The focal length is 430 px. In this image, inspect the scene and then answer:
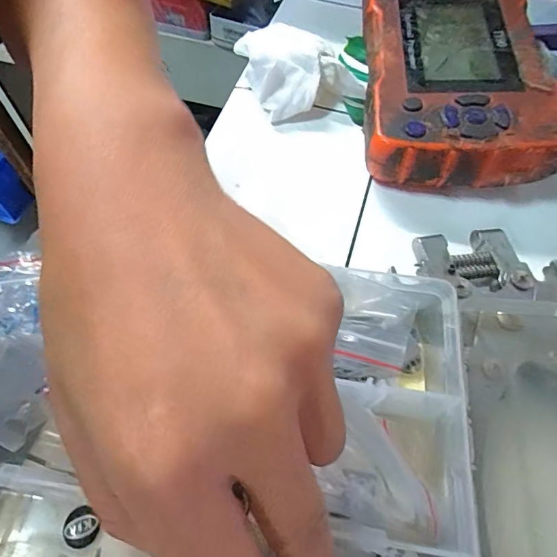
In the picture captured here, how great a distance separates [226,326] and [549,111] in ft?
0.686

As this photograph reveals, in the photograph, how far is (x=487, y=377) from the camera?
177 millimetres

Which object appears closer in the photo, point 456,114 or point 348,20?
point 456,114

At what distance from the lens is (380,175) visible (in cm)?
23.4

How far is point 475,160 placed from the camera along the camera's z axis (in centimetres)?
21.2

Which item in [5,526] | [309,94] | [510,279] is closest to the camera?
[5,526]

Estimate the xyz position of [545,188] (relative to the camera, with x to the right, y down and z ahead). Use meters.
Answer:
(0.149, -0.051, 0.245)

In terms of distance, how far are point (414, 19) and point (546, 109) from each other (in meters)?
0.100

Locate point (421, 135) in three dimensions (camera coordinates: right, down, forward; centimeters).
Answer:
(7.0, -7.1, 21.1)

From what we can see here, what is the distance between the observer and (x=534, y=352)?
0.582ft

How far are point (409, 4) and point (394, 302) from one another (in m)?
0.207

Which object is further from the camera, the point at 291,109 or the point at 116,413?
the point at 291,109

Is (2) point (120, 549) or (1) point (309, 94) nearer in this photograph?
(2) point (120, 549)

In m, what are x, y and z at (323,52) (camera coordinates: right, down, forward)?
(0.026, -0.134, 0.248)

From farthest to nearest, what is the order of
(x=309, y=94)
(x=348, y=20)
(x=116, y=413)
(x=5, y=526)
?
(x=348, y=20)
(x=309, y=94)
(x=5, y=526)
(x=116, y=413)

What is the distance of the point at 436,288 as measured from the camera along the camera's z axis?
0.167m

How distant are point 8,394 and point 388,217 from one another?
19.3 centimetres

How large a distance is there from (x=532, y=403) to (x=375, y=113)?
0.151 m

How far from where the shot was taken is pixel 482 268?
0.208 m

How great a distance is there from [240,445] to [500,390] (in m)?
0.131

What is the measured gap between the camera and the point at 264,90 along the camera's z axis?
0.837ft

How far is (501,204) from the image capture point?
23.7 cm

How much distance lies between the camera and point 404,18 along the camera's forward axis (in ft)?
0.840
